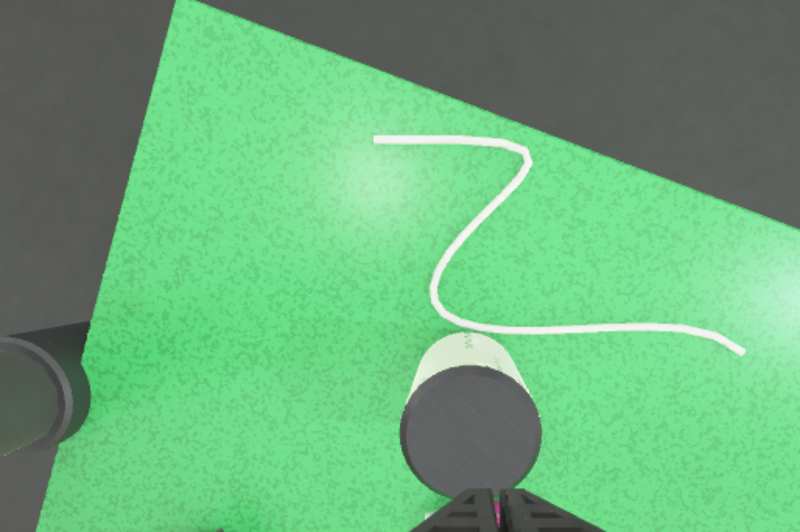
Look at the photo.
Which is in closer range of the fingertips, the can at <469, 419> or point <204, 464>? The can at <469, 419>
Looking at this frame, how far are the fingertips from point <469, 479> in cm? Approximately 13.4 cm
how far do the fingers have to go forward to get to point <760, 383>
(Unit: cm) Approximately 23.1 cm
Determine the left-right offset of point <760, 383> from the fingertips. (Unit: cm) Right 21.5 cm
